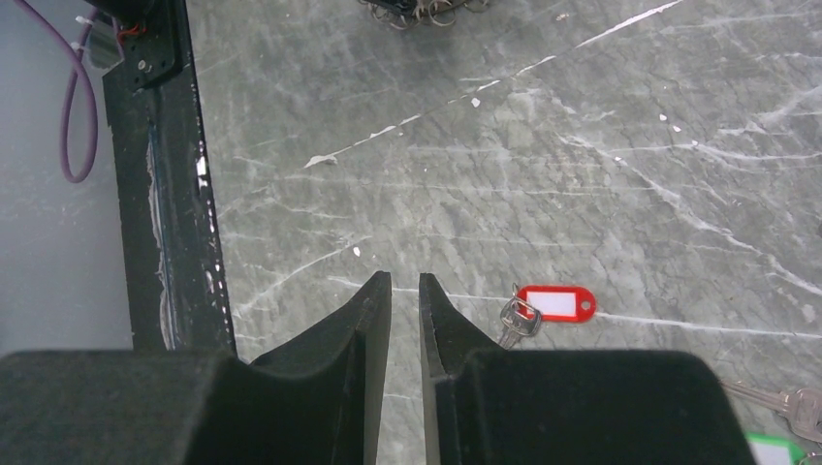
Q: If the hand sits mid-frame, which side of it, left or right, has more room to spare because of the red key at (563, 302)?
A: Left
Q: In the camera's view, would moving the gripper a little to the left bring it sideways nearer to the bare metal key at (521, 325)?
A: No
